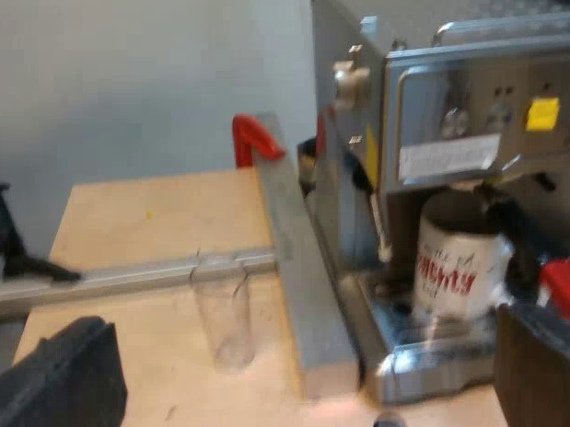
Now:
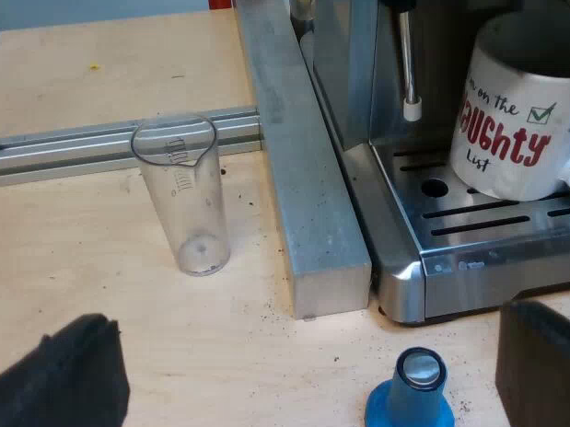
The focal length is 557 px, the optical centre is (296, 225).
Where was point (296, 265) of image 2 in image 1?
[304, 362]
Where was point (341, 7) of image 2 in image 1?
[334, 186]
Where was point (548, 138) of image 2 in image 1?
[473, 277]
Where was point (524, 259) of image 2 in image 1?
[463, 358]
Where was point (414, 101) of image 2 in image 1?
[386, 247]
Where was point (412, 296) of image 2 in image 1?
[389, 383]
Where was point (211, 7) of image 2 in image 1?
[237, 166]
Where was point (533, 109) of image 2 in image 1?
[460, 257]
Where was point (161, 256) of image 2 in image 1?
[203, 357]
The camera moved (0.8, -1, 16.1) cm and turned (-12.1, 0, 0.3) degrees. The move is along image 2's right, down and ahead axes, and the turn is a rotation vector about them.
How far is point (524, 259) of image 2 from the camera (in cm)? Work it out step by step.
In image 1: (463, 358)
Lens distortion: small
Corrected for the turn = (463, 358) rotated by (12.1, 0, -0.3) degrees = (459, 237)
Disparity in x = 459 - 524 = -65 px
Pixels from centre = 459 - 296 = 163 px
Depth = (focal length * move right - pixels from centre * move ahead) / disparity = (557 * 0.8 - 163 * 16.1) / (-65) = (445.6 - 2624.3) / (-65) = -2178.7 / (-65) = 33.5 cm
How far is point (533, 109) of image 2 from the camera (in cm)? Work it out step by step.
In image 1: (460, 257)
Lens distortion: small
Corrected for the turn = (460, 257) rotated by (12.1, 0, -0.3) degrees = (462, 138)
Disparity in x = 462 - 533 = -71 px
Pixels from centre = 462 - 296 = 166 px
Depth = (focal length * move right - pixels from centre * move ahead) / disparity = (557 * 0.8 - 166 * 16.1) / (-71) = (445.6 - 2672.6) / (-71) = -2227 / (-71) = 31.4 cm
